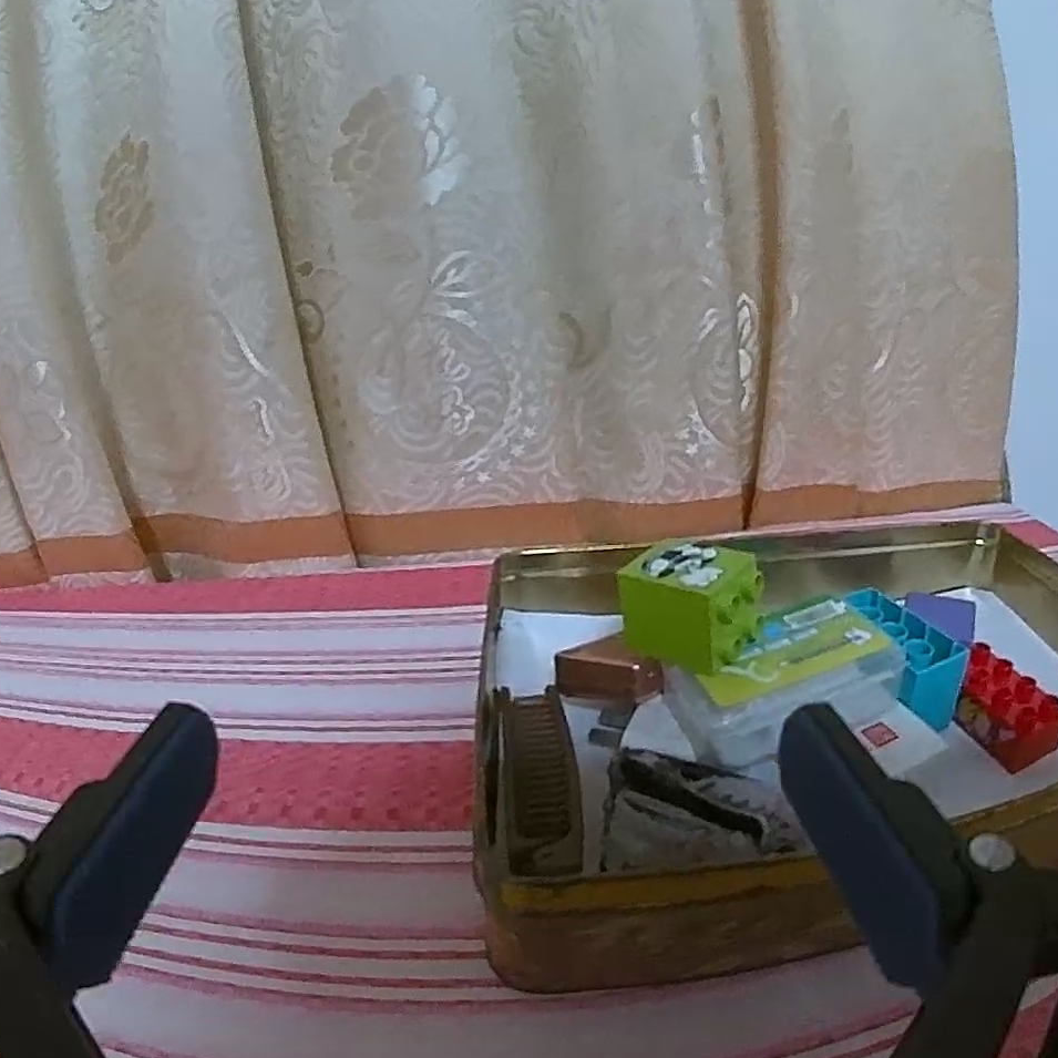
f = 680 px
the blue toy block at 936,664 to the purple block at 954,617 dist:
96mm.
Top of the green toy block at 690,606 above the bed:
87mm.
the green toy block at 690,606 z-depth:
213mm.
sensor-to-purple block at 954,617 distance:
279mm.
